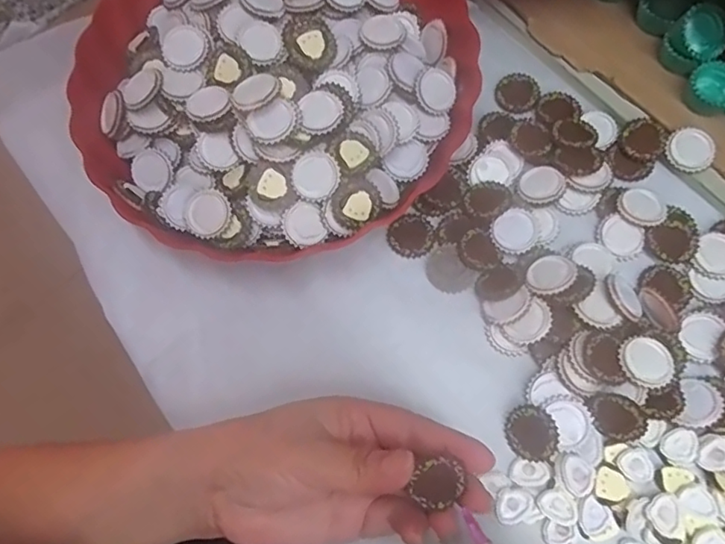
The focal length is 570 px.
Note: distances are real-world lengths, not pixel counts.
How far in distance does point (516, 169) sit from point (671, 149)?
0.306 feet

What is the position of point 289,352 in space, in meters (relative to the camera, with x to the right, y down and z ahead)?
(-0.043, 0.047, 0.332)

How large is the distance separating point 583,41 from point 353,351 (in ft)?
0.836

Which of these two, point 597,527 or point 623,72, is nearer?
point 597,527

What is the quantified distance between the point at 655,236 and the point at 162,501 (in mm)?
308

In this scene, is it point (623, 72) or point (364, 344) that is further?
point (623, 72)

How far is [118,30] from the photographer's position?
0.364 meters

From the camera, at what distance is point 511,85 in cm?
38.1

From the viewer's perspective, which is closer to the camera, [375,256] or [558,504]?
[558,504]

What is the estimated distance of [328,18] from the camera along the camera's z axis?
362mm

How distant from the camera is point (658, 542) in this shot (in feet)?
0.955

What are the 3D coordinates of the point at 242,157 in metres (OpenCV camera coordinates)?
(-0.070, -0.067, 0.328)

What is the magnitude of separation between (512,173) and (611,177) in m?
0.058

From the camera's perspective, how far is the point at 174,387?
33.9 cm

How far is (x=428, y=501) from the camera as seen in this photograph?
0.263m

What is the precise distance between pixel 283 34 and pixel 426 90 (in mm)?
93

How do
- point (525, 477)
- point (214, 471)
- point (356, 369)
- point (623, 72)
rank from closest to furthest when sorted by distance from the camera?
1. point (214, 471)
2. point (525, 477)
3. point (356, 369)
4. point (623, 72)

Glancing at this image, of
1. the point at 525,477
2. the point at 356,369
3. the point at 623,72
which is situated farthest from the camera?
the point at 623,72

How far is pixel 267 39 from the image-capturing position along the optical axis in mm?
340

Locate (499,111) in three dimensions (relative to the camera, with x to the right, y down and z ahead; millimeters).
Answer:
(89, -105, 374)

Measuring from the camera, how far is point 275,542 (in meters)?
0.278

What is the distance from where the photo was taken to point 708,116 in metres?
0.357

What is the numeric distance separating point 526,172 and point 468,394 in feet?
0.462
